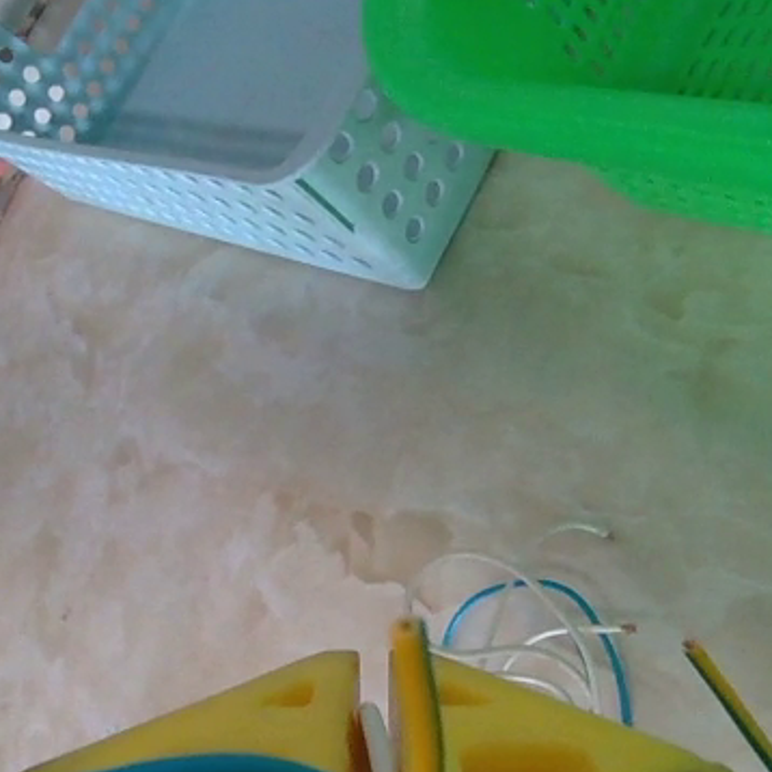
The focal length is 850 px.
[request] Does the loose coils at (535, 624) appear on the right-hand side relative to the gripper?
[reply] Yes.
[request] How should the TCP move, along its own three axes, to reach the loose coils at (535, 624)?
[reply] 4.4 cm to the right, 8.9 cm down, 10.9 cm forward.
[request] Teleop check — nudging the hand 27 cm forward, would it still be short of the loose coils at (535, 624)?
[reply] No.
